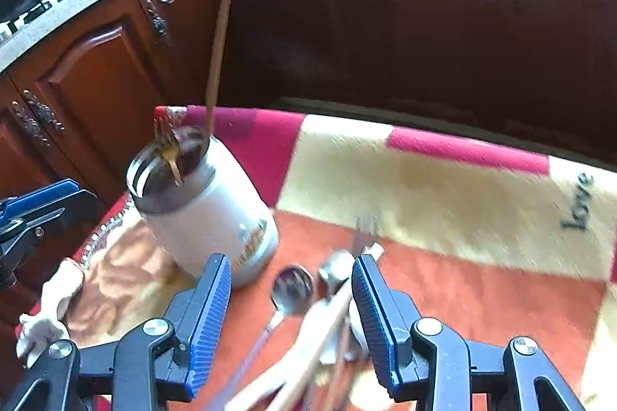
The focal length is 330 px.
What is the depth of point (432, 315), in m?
0.232
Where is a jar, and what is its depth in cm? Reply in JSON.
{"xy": [215, 214], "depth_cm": 25.0}
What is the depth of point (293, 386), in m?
0.213
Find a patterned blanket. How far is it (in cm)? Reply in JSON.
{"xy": [503, 243], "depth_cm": 23.6}
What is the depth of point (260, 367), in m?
0.243
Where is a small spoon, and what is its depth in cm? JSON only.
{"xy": [293, 285], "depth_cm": 28.2}
